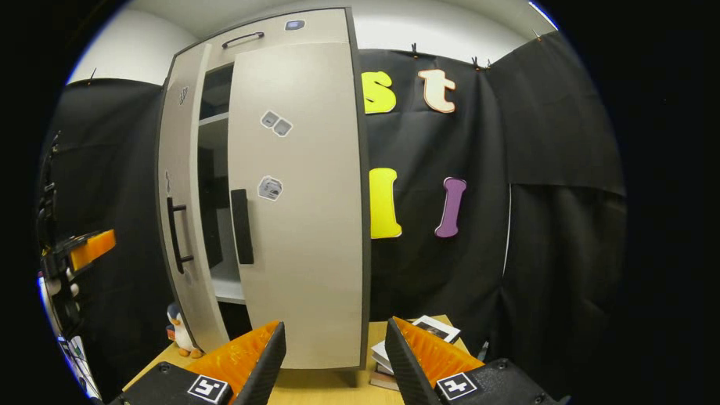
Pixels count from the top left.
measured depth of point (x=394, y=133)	0.872 m
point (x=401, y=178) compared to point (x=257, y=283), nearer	point (x=257, y=283)
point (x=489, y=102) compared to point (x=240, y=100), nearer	point (x=240, y=100)
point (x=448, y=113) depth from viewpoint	0.868 m
